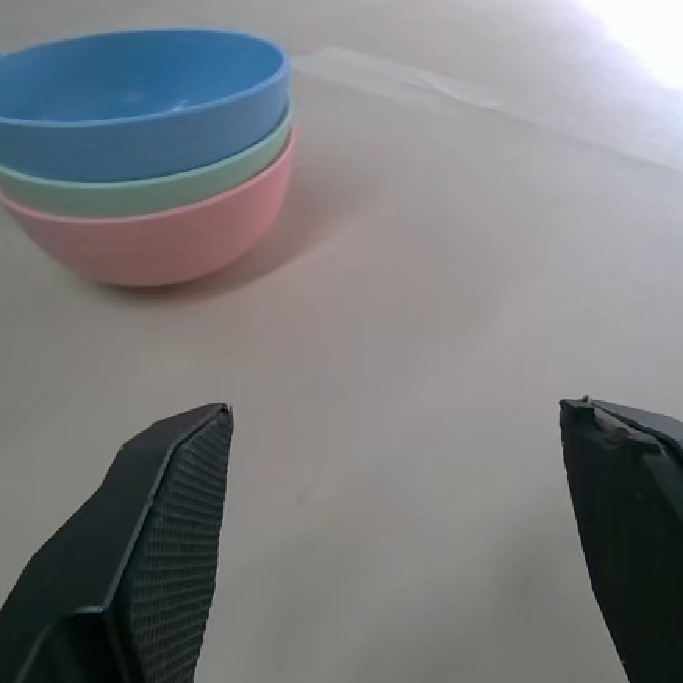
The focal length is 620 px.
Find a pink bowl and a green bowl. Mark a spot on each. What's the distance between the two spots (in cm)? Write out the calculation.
Pink bowl: pixel (168, 247), depth ≈ 25.0 cm
Green bowl: pixel (150, 194), depth ≈ 23.0 cm
Difference across the image ≈ 1.7 cm
Depth difference = 25.0 - 23.0 = 2.0 cm
Distance = √(difference across the image² + depth difference²) = √(1.7² + 2.0²) = 2.6 cm
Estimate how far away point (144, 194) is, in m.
0.229
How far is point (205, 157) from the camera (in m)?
0.231
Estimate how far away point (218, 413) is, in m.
0.096
